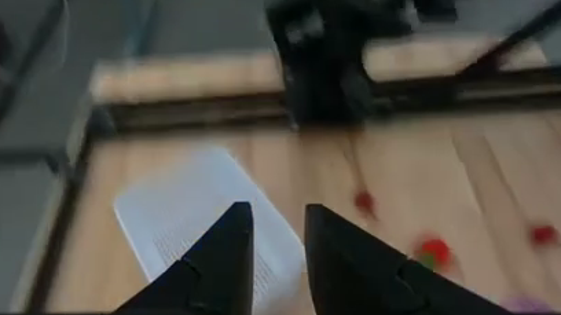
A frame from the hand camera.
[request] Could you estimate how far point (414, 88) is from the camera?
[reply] ~0.682 metres
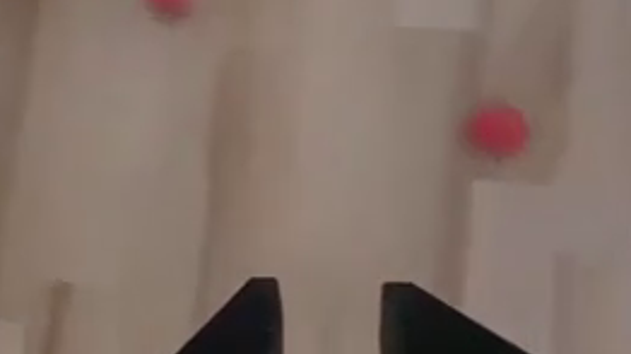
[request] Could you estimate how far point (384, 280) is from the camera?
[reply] ~0.414 metres
